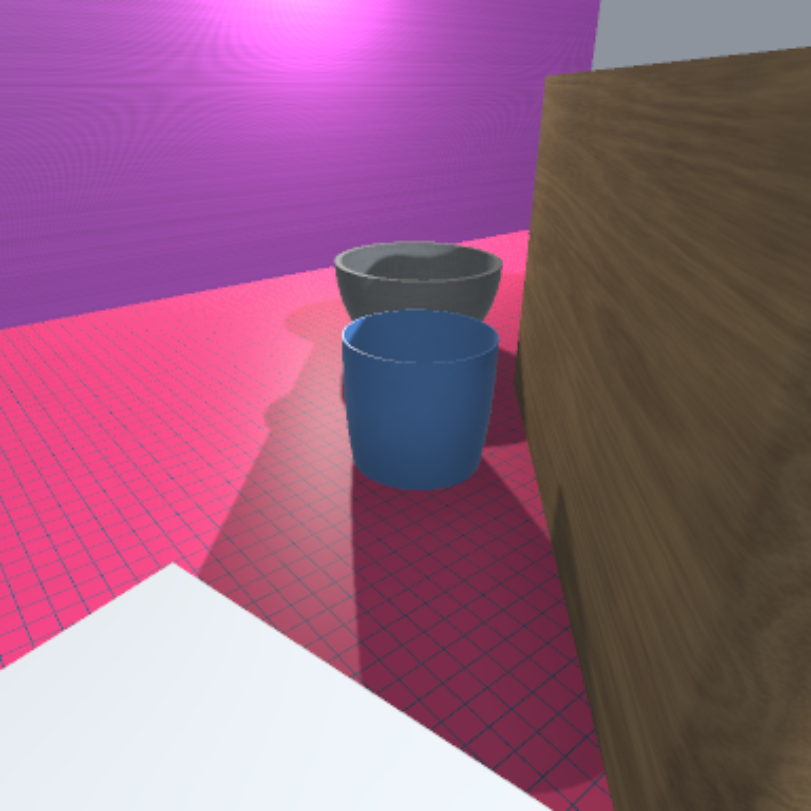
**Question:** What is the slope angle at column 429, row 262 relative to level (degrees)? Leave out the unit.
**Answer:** 80

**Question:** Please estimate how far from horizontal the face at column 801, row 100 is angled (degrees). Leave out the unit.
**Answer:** 90

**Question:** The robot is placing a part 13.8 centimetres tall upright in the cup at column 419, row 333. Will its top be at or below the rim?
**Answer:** No.

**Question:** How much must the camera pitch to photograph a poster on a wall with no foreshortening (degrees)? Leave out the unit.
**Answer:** 26

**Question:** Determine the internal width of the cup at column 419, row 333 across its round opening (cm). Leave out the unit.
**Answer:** 7.7

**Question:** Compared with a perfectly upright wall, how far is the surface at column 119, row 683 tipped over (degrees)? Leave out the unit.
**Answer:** 90

